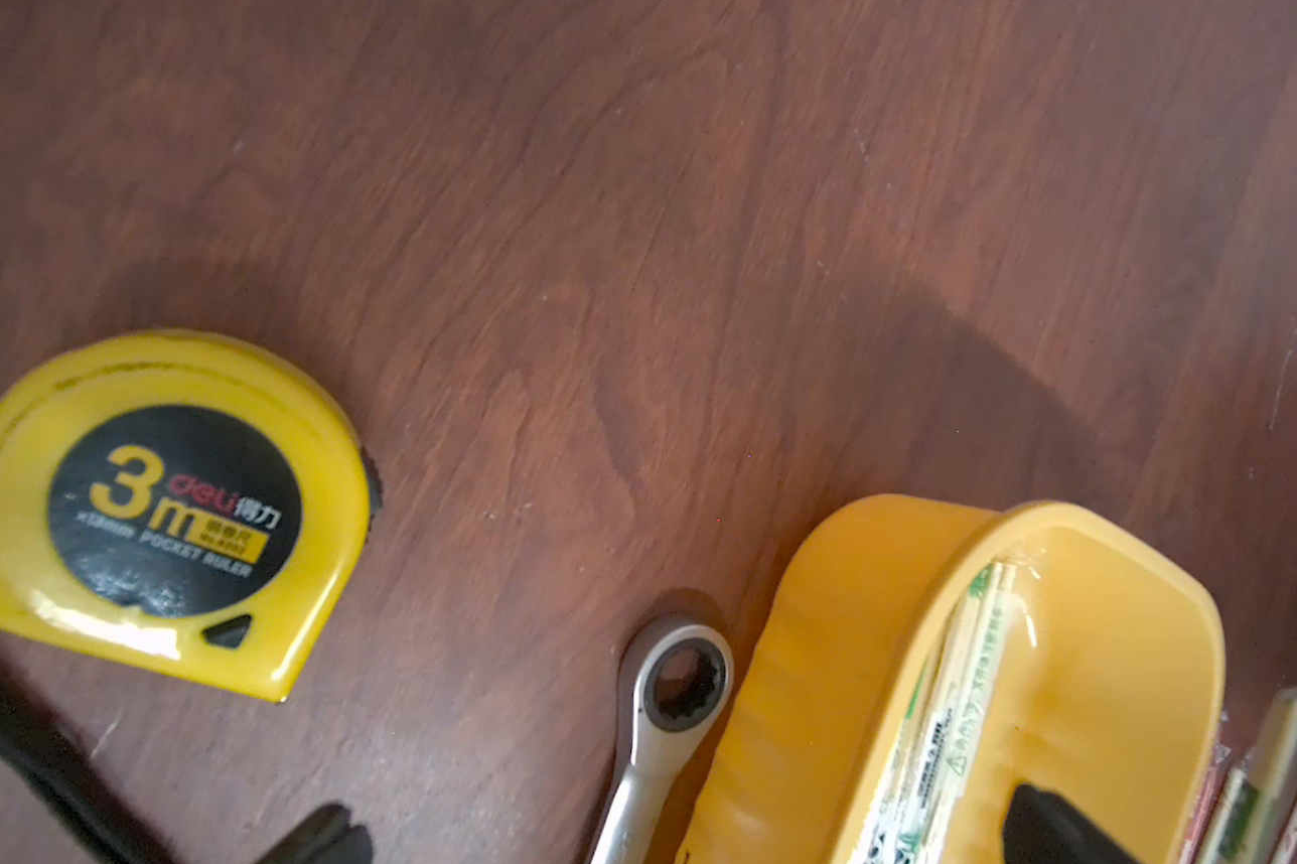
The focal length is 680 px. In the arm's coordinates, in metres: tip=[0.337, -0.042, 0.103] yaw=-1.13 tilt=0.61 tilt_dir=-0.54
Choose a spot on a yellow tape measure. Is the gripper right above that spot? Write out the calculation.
Yellow tape measure: pixel (151, 509)
Where the gripper would land: (523, 591)
Error right in the image ≈ -0.067 m
Error up in the image ≈ 0.035 m
Image right, in the arm's axes = (cos(yaw), sin(yaw)) = (cos(-1.13), sin(-1.13)) = (0.427, -0.904)
Image up, in the arm's axes = (-sin(yaw), cos(yaw)) = (0.904, 0.427)
Move = error right × image right + error up × image up = -0.067 × (0.427, -0.904) + 0.035 × (0.904, 0.427) = (0.003, 0.076) m
Goal = tip + move = (0.337, -0.042) + (0.003, 0.076) = (0.340, 0.034) m
Distance to move = √(0.003² + 0.076²) = 0.076 m
Lined up (within 0.02 m)? 0.076 ≥ 0.02, so no
